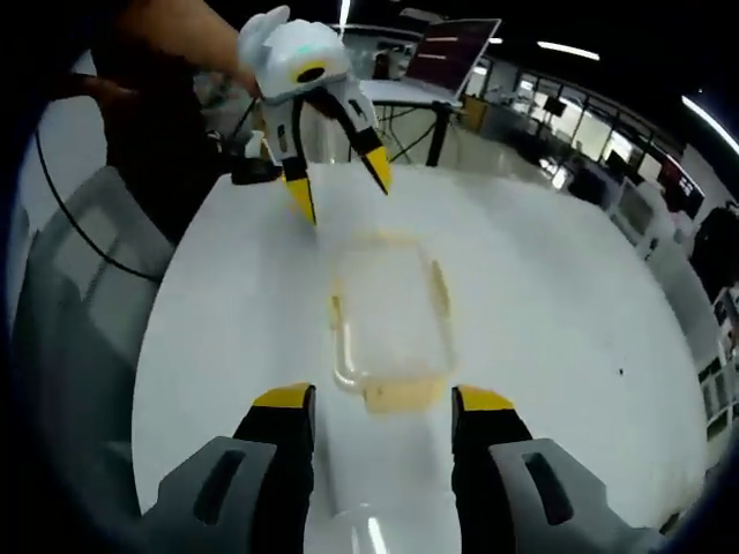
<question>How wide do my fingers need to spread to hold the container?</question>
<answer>Probably around 11 cm.</answer>
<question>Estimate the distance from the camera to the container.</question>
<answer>Roughly 24 cm.</answer>
